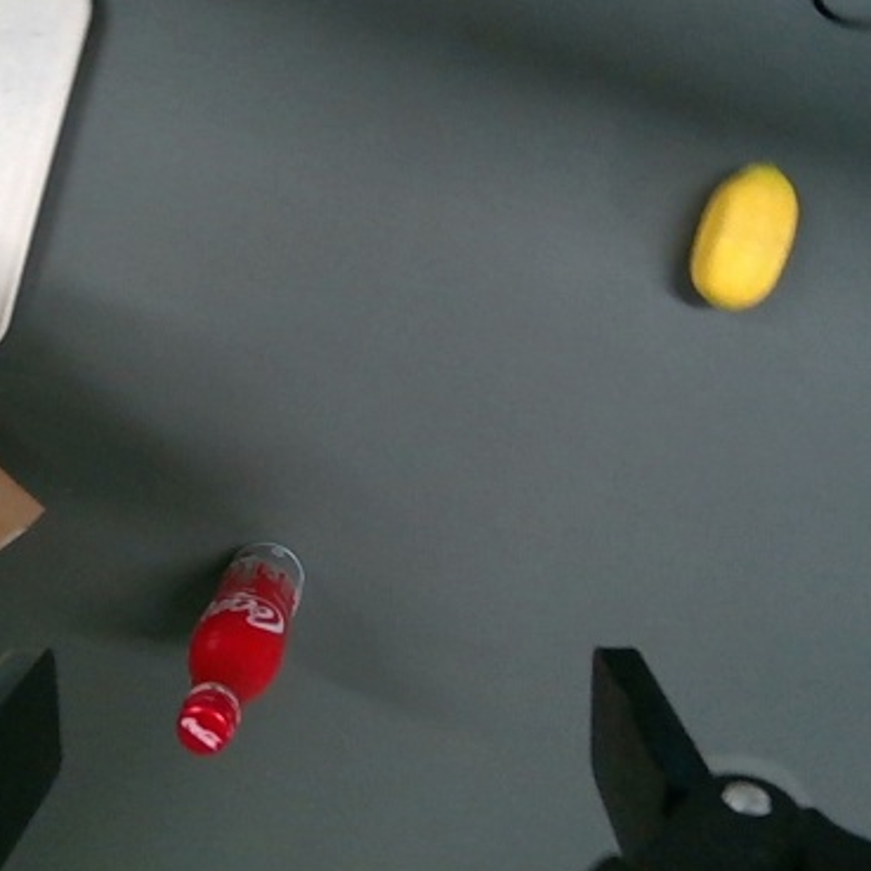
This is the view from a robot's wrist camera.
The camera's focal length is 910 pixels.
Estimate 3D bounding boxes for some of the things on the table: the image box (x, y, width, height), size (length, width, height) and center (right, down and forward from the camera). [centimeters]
- red soda bottle: [177, 543, 127, 212], [4.9, 4.1, 18.9], [-11.0, 10.9, 53.6] cm
- yellow lemon: [689, 163, 111, 149], [8.6, 5.0, 5.0], [18.3, -12.2, 56.3] cm

